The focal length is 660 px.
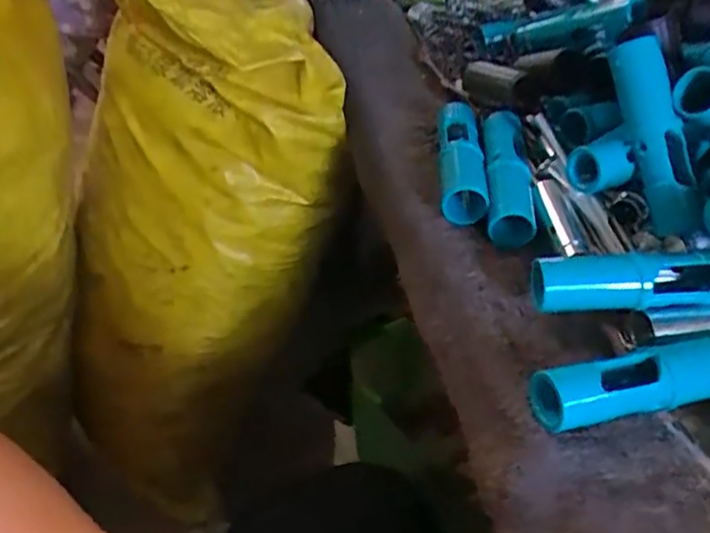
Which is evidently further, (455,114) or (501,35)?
(501,35)

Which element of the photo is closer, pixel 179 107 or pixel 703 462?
pixel 703 462

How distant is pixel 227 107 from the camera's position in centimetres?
58.9

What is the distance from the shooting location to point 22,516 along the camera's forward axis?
27.2cm

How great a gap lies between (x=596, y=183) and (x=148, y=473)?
0.672 metres

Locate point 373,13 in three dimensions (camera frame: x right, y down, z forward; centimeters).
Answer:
(2.0, -26.7, 69.3)

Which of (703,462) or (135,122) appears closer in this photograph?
(703,462)

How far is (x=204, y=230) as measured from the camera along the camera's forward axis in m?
0.622

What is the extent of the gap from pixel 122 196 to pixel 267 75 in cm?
26.3

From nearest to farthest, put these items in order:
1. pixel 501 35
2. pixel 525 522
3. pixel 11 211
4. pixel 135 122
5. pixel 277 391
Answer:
pixel 525 522, pixel 11 211, pixel 501 35, pixel 135 122, pixel 277 391

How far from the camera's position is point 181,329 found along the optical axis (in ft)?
2.268

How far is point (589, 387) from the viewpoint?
31.2cm

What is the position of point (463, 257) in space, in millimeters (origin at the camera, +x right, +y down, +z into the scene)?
(66, -5, 402)

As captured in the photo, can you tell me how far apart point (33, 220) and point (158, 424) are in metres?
0.330

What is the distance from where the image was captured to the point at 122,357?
74.7cm

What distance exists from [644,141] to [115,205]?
0.544m

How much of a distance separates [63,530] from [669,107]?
389 mm

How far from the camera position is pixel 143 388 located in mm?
774

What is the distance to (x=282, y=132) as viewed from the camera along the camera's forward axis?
57.5cm

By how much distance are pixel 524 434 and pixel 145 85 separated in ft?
1.645

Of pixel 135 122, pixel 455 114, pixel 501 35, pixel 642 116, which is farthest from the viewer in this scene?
pixel 135 122

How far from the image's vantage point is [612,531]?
28.3 cm

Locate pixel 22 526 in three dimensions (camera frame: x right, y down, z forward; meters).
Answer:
(-0.136, 0.107, 0.270)
